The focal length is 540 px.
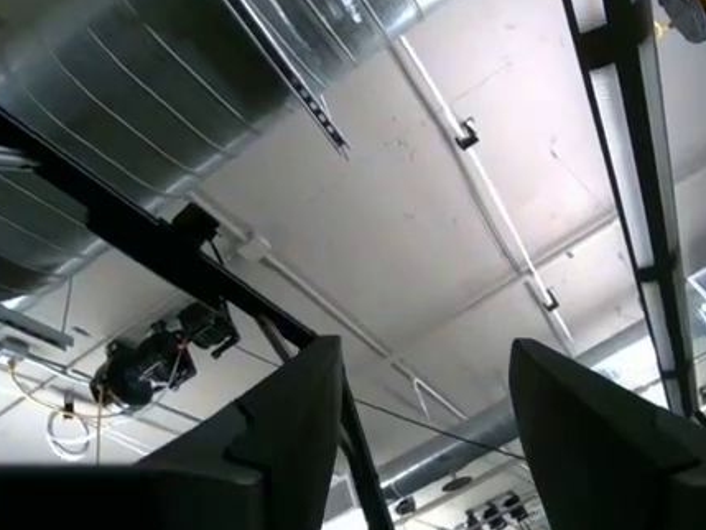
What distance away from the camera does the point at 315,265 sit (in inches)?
111.27

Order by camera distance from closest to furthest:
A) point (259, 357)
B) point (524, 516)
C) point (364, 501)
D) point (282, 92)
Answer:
point (364, 501), point (282, 92), point (259, 357), point (524, 516)

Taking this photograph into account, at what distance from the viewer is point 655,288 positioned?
7.473ft

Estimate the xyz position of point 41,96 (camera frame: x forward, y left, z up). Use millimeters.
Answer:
(1541, 872, 474)

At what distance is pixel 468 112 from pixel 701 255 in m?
2.294

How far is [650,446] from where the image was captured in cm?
6.2

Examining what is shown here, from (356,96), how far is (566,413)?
7.571 ft

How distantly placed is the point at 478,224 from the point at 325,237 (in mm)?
838

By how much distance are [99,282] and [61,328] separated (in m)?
0.350

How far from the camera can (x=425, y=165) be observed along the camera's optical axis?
2564mm

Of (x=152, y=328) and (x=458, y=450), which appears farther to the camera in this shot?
(x=458, y=450)

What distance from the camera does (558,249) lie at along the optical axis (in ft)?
10.319

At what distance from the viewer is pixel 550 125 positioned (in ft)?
8.416

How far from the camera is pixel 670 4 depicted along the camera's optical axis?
2024 millimetres

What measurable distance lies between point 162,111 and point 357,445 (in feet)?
3.778

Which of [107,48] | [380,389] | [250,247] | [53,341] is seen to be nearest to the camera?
[107,48]

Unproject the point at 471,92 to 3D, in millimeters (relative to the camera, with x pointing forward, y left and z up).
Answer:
(2365, -529, 765)

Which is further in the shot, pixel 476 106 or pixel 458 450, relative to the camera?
pixel 458 450

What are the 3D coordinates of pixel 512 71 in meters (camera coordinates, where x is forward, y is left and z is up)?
(2.338, -0.707, 0.854)

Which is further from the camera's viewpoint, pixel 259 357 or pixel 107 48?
pixel 259 357

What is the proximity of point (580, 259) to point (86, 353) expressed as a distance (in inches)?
112.58

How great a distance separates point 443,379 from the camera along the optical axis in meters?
3.741

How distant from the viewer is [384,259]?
2.894 m
